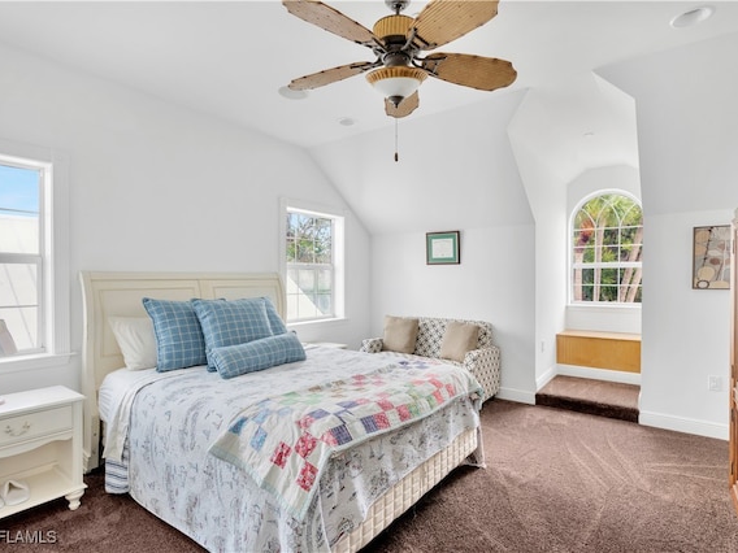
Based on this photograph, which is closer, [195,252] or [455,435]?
[455,435]

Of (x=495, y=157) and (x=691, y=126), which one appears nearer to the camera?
(x=691, y=126)

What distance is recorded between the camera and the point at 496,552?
2.03 m

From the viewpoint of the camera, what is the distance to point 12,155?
2.68 m

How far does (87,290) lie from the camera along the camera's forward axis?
2.95 meters

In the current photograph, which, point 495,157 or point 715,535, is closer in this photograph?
point 715,535

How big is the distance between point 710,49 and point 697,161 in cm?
87

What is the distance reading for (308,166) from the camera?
472 cm

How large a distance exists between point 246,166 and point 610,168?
4.15m

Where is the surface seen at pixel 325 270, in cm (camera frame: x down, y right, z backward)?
(-7, -52, -515)

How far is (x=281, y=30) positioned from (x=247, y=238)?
204 cm

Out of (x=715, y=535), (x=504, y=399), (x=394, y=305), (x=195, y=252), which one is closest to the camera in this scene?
(x=715, y=535)

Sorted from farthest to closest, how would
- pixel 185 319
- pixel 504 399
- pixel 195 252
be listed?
pixel 504 399 > pixel 195 252 > pixel 185 319

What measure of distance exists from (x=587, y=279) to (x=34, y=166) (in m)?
5.56

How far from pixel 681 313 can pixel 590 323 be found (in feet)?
5.79

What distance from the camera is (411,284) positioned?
523 cm

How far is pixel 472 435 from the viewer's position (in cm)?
286

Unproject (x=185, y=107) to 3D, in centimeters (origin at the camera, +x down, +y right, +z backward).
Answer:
(-138, -150, -355)

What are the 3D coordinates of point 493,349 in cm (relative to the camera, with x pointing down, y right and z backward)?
(76, 129, -440)

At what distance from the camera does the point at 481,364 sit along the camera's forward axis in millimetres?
4137

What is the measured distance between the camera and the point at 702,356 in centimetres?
340

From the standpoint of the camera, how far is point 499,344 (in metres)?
4.56

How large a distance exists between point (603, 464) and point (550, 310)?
6.95 ft
